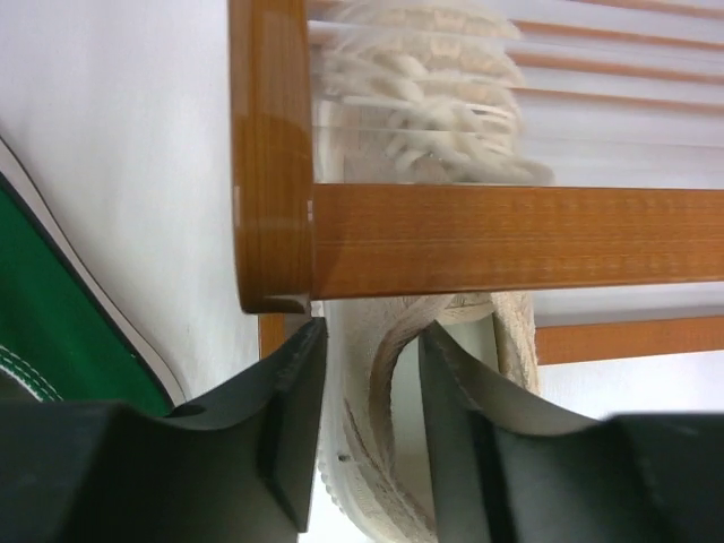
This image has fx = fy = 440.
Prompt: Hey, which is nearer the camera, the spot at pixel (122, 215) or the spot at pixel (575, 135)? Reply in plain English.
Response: The closer one is the spot at pixel (122, 215).

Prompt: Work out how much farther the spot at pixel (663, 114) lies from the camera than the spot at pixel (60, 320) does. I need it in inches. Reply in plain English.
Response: That's about 5 inches.

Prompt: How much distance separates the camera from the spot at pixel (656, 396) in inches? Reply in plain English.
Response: Estimated at 11 inches.

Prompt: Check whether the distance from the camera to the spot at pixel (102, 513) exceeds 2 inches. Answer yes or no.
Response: no

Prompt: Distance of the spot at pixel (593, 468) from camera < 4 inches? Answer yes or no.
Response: yes

